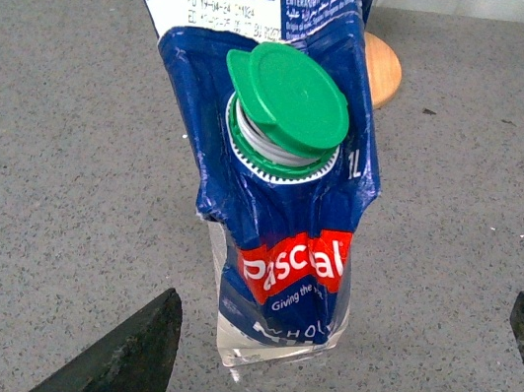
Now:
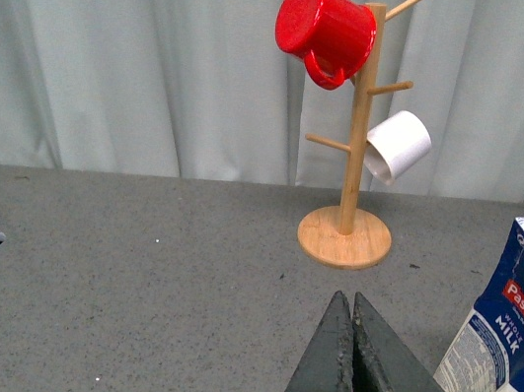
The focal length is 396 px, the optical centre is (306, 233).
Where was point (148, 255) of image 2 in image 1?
[69, 90]
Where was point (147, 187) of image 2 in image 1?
out of view
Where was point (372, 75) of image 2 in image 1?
out of view
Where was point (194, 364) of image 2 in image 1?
[132, 239]
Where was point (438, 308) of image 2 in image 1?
[456, 169]
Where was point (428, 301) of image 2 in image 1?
[444, 160]
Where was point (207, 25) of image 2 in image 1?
out of view
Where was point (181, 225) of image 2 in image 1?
[114, 47]
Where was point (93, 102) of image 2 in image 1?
out of view
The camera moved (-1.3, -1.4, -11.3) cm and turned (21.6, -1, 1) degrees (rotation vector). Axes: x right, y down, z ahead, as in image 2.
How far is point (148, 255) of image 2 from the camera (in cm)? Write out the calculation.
Same point in image 1: (69, 90)
Lens distortion: small
Without the rotation = (69, 90) rotated by (-21.6, 1, -1) degrees = (90, 249)
Parallax in x = 90 - 148 = -58 px
Pixels from centre = 90 - 306 = -216 px
Depth = (focal length · move right - pixels from centre · move ahead) / parallax = (396 · (-1.3) - (-216) · (-11.3)) / (-58) = (-514.8 - 2440.8) / (-58) = -2955.6 / (-58) = 51.0 cm
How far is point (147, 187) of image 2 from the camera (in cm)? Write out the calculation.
Same point in image 1: out of view, so can't triangulate
Estimated depth ≈ 63.7 cm
